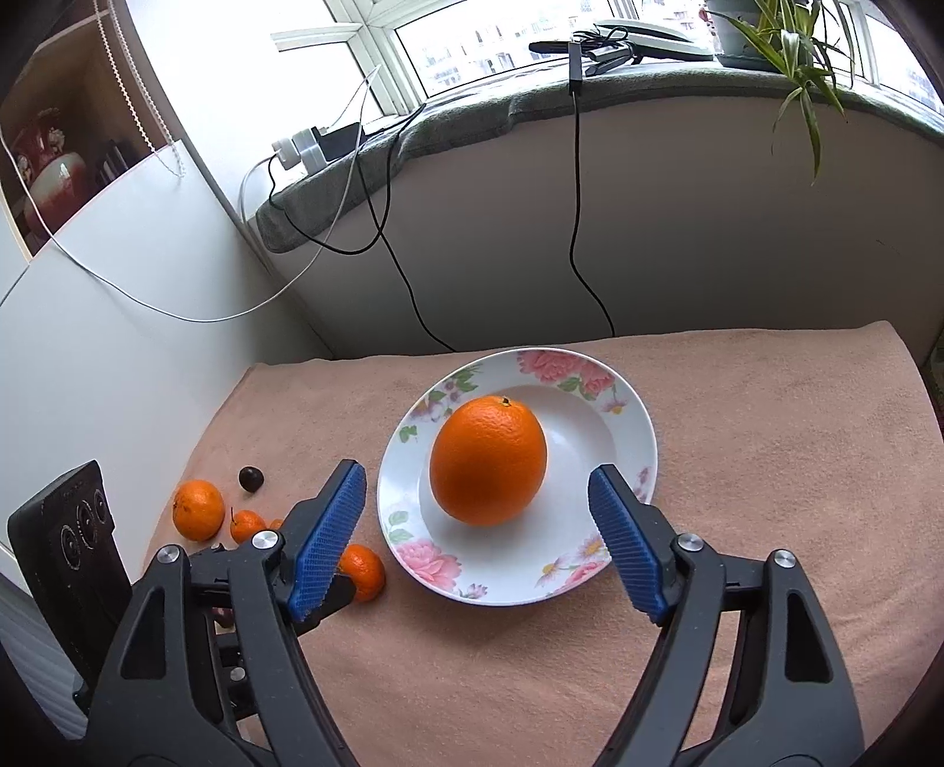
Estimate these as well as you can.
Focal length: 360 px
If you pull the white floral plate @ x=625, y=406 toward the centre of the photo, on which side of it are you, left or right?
left

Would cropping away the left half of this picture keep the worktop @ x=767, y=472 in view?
yes

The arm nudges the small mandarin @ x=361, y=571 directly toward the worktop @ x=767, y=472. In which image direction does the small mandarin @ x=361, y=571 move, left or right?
right

